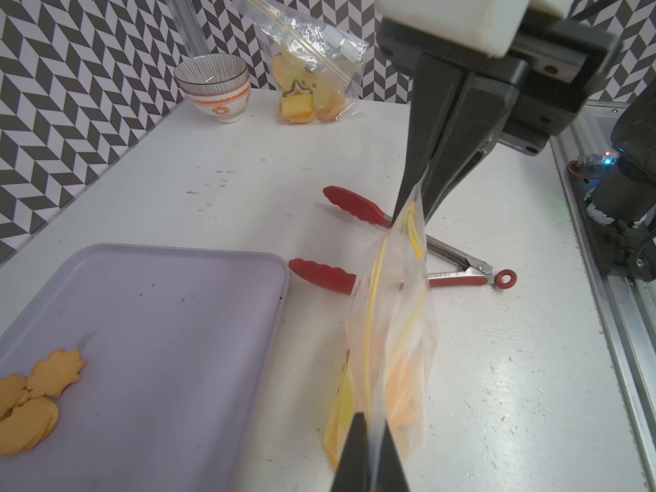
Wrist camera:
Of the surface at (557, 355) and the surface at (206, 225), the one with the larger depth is the surface at (206, 225).
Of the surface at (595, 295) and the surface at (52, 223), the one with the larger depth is the surface at (52, 223).
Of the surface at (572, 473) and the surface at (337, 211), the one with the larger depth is the surface at (337, 211).
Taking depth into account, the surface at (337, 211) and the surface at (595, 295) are 0.31 metres apart.
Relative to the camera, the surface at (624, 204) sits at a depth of 0.29 metres.
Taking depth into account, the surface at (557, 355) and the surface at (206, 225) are 0.42 metres apart.
